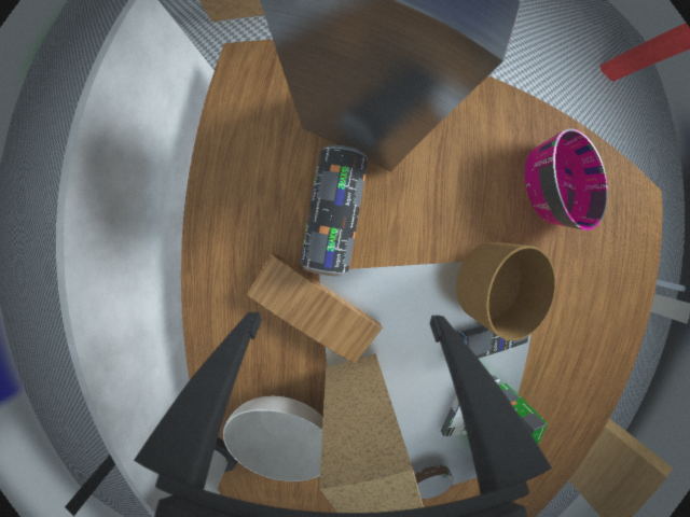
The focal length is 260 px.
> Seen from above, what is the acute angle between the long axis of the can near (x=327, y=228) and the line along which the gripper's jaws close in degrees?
81
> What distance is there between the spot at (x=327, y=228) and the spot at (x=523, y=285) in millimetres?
286
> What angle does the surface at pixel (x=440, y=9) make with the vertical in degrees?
90
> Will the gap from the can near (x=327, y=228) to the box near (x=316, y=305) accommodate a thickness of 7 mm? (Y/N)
Y
